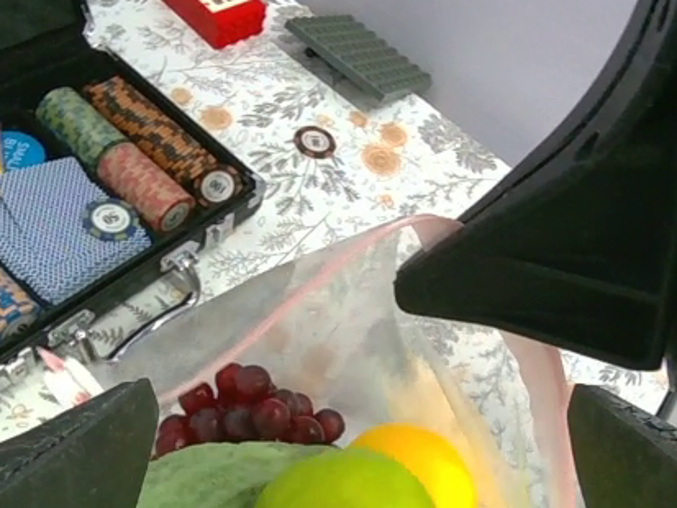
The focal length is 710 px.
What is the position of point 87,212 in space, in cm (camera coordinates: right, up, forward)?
(-18.5, 3.0, 53.4)

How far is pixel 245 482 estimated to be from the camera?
25.3 cm

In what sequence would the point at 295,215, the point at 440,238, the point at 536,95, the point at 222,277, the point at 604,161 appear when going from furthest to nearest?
the point at 536,95
the point at 295,215
the point at 222,277
the point at 440,238
the point at 604,161

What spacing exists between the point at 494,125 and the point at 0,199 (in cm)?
50.1

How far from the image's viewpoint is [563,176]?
175mm

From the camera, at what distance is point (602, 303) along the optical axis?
19.1cm

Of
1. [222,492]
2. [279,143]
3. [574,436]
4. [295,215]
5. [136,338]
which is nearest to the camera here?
[574,436]

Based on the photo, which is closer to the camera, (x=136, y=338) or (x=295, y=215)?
(x=136, y=338)

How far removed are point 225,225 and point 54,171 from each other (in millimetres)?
134

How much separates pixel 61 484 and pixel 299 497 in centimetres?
13.8

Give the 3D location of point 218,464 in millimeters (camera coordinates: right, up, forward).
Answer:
(-44, -78, 256)

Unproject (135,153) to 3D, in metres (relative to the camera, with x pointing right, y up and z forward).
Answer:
(-0.156, 0.076, 0.557)

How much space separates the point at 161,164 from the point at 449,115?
0.365 m

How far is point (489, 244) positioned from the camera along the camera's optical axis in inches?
7.75

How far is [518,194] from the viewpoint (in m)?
0.189

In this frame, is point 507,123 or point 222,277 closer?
point 222,277

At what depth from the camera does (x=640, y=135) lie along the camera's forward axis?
6.36 inches

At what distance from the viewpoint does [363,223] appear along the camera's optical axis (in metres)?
0.641

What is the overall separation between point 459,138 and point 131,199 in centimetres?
35.9

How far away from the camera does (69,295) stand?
495 millimetres

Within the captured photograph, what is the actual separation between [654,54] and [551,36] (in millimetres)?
587

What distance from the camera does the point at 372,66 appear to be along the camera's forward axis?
0.743m

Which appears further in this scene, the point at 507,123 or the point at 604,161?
the point at 507,123
